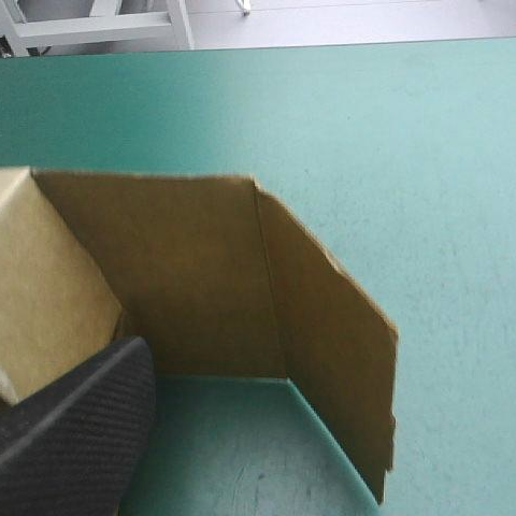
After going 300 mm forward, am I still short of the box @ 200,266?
No.

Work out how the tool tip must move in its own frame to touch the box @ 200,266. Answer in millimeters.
Move 79 mm left, 51 mm down and 174 mm forward.

